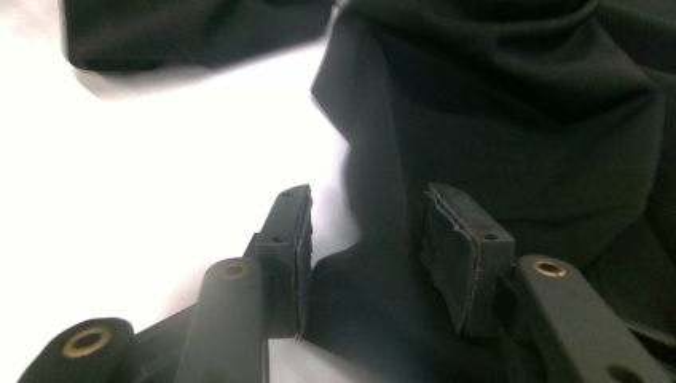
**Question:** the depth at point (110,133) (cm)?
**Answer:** Roughly 14 cm from the viewpoint.

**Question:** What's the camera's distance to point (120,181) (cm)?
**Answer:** Roughly 13 cm from the viewpoint.

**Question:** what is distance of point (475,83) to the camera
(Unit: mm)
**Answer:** Somewhere near 141 mm.

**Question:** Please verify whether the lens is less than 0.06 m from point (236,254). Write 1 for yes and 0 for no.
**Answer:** 0

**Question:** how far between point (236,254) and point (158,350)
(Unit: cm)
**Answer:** Somewhere around 5 cm.

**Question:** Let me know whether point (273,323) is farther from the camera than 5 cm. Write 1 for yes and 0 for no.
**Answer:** 1

